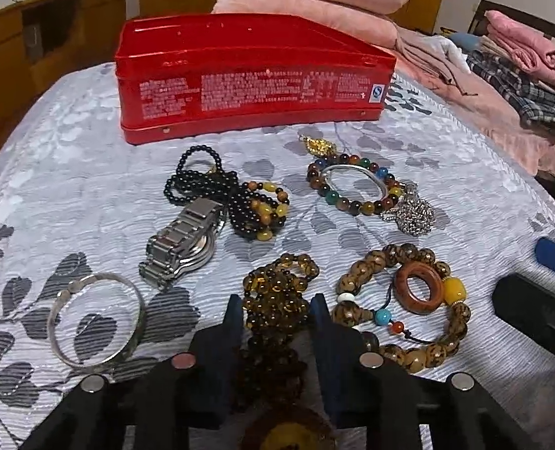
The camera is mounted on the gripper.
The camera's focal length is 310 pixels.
[INFO] measured depth of the grey leaf-patterned bedcover at pixel [52, 184]: 16.6 cm
[INFO] depth of the open red tin at pixel [251, 84]: 21.0 cm
[INFO] farther one between the steel watch at pixel [182, 243] and pixel [153, 50]: Pixel [153, 50]
[INFO] true distance the open red tin at pixel [251, 84] to the grey leaf-patterned bedcover at pixel [52, 184]: 16.0 cm
